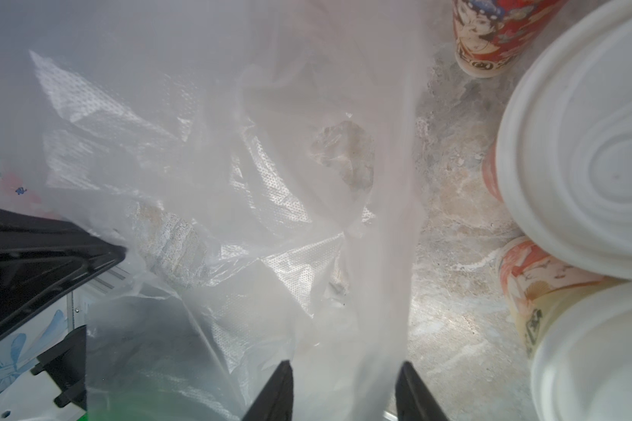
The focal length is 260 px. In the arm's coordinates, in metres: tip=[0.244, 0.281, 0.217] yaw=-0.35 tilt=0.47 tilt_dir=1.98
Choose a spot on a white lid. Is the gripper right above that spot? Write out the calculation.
White lid: at (614, 147)
Where the gripper would land: (412, 255)
Error right in the image ≈ 0.079 m
Error up in the image ≈ 0.078 m
Image right, in the arm's axes = (cos(yaw), sin(yaw)) = (cos(-0.35), sin(-0.35)) = (0.939, -0.343)
Image up, in the arm's axes = (-sin(yaw), cos(yaw)) = (0.343, 0.939)
Move = error right × image right + error up × image up = 0.079 × (0.939, -0.343) + 0.078 × (0.343, 0.939) = (0.101, 0.046) m
Goal = tip + move = (0.244, 0.281) + (0.101, 0.046) = (0.345, 0.327) m
Length of the move = √(0.101² + 0.046²) = 0.111 m
Lined up (within 0.02 m)? 0.111 ≥ 0.02, so no
